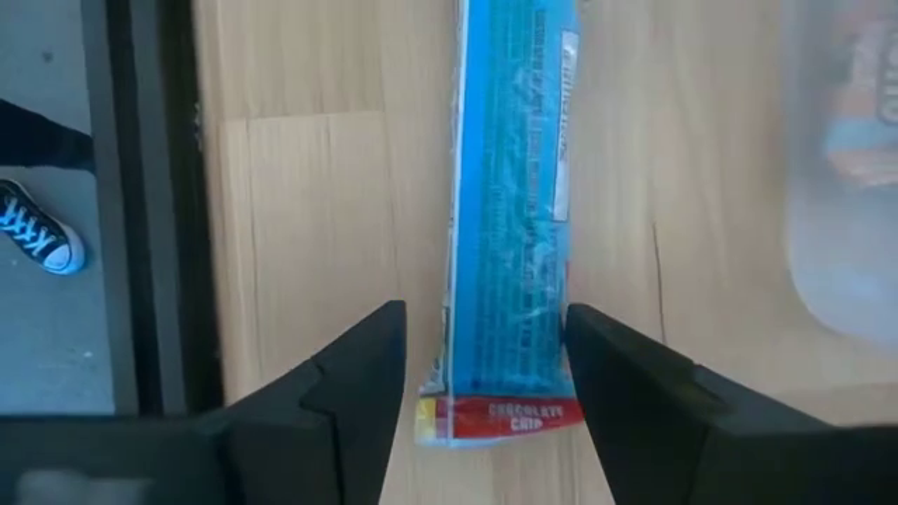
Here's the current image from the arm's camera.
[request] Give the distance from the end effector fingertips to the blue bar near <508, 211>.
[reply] 29 mm
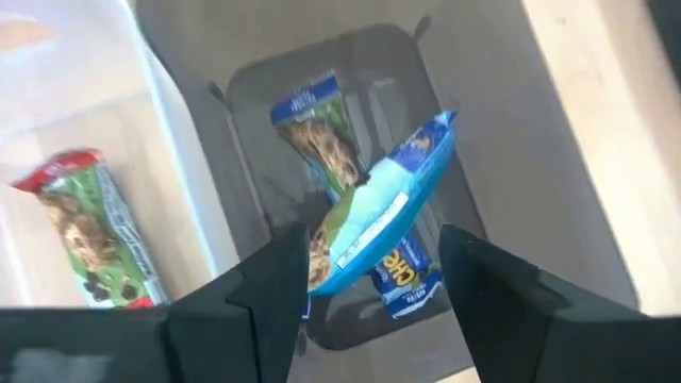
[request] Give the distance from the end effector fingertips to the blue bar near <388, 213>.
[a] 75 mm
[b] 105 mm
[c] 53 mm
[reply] c
